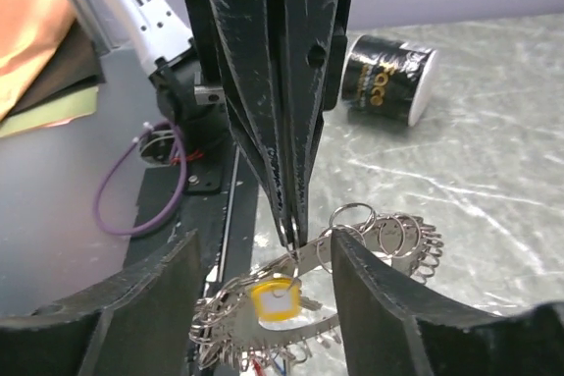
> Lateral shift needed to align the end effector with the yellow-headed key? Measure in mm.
Right: 4 mm.
